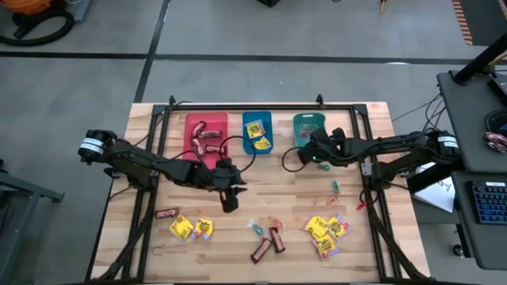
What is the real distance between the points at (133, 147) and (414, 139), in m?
0.763
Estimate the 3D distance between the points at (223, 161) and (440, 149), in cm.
65.0
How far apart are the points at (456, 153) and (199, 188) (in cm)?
72.3
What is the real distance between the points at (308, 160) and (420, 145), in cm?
36.0
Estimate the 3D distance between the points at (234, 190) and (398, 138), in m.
0.522
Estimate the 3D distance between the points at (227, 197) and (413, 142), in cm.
56.7
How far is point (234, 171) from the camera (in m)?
0.810
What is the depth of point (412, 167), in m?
0.790
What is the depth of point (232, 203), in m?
0.809
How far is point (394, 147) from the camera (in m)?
0.701
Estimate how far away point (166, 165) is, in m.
0.726
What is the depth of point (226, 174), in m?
0.752
